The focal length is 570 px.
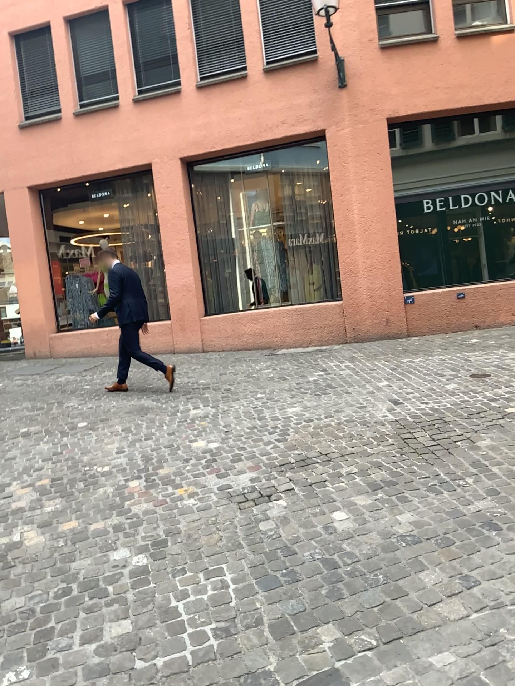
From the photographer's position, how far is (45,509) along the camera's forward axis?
3.58 meters

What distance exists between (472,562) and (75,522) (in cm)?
219

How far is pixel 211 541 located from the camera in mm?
2949

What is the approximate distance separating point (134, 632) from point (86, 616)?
27 cm

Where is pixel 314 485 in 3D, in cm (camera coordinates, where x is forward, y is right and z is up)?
(351, 36, -93)

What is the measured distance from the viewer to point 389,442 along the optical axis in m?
4.10

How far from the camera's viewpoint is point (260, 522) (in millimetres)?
3102

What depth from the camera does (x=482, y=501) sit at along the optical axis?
3037 millimetres

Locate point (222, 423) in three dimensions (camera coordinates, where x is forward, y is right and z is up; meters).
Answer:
(4.96, -0.29, -0.77)

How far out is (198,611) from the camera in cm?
238

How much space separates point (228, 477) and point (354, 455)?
882mm

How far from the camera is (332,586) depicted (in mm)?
2453

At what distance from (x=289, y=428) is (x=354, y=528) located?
5.82 ft

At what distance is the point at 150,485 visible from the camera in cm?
378

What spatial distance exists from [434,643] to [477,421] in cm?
257

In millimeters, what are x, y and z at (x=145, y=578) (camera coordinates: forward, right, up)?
(2662, -523, -1143)

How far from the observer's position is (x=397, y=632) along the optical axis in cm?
214
